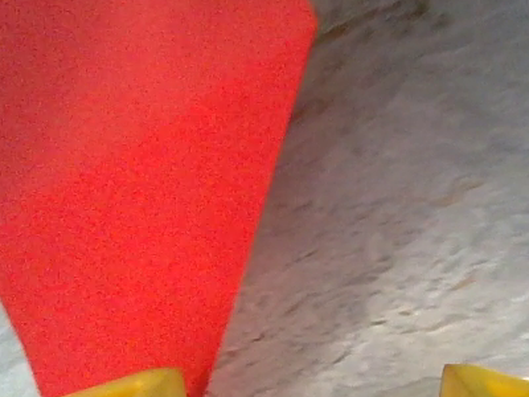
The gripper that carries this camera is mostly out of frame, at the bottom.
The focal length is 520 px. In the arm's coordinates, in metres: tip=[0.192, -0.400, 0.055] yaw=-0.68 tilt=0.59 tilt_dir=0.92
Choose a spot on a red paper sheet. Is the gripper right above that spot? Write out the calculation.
Red paper sheet: pixel (80, 88)
Spot straight below the gripper: (313, 362)
Offset right in the picture ≈ -0.055 m
Offset up in the picture ≈ 0.066 m
Picture right, in the arm's axes = (cos(yaw), sin(yaw)) = (cos(-0.68), sin(-0.68)) = (0.778, -0.629)
Picture up, in the arm's axes = (-sin(yaw), cos(yaw)) = (0.629, 0.778)
Move = offset right × picture right + offset up × picture up = -0.055 × (0.778, -0.629) + 0.066 × (0.629, 0.778) = (-0.001, 0.086) m
Goal = tip + move = (0.192, -0.400) + (-0.001, 0.086) = (0.191, -0.314) m
Length of the move = √((-0.001)² + 0.086²) = 0.086 m
Lined up (within 0.02 m)? 0.086 ≥ 0.02, so no
